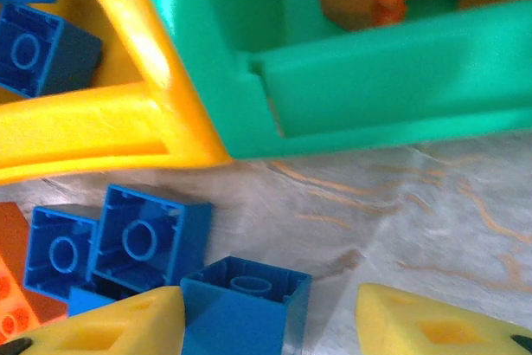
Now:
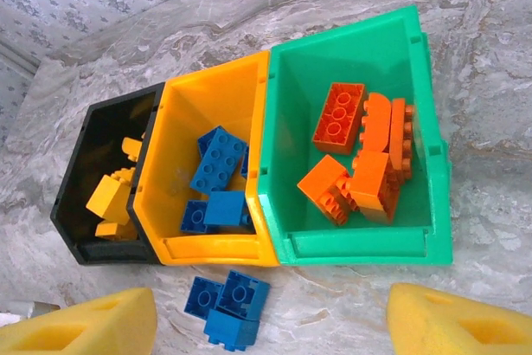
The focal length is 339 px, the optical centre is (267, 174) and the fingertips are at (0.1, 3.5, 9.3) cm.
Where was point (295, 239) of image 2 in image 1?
[270, 75]
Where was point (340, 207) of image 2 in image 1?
out of view
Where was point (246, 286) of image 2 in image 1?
[153, 217]
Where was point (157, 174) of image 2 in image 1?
out of view
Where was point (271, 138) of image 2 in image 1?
out of view
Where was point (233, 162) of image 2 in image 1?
out of view
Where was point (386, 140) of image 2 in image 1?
out of view
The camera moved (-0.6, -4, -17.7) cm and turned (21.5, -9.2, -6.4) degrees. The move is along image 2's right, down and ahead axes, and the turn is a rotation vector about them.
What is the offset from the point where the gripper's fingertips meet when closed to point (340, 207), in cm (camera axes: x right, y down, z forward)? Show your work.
Same point in image 1: out of view, so can't triangulate
Depth ≈ 26.1 cm
Right of the camera = (x - centre x) × depth / focal length = (340 - 267) × 26.1 / 339 = 5.6 cm
Down from the camera = (y - centre y) × depth / focal length = (207 - 174) × 26.1 / 339 = 2.5 cm
From the fingertips = (right, down, depth) - fingertips = (5.6, 2.5, 26.1) - (0.1, 3.5, 9.3) = (5.5, -1.0, 16.8) cm
If I closed now, would that point be between the fingertips? no
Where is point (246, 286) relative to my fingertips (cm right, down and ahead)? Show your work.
Same point in image 1: (153, 217)
Lens distortion: small
Without the rotation = (153, 217) rotated by (-21.5, 9.2, 6.4) degrees = (190, 343)
Shift in y = 343 - 286 = 57 px
Pixels from centre = 343 - 174 = 169 px
Depth = (focal length × move down - pixels from centre × move ahead) / shift = (339 × (-4) - 169 × (-17.7)) / 57 = (-1356 - (-2991.3)) / 57 = 1635.3 / 57 = 28.7 cm
Right of the camera = (x - centre x) × depth / focal length = (246 - 267) × 28.7 / 339 = -1.8 cm
Down from the camera = (y - centre y) × depth / focal length = (286 - 174) × 28.7 / 339 = 9.5 cm
From the fingertips = (right, down, depth) - fingertips = (-1.8, 9.5, 28.7) - (0.1, 3.5, 9.3) = (-1.9, 6.0, 19.4) cm
If I closed now, would that point be between the fingertips? no
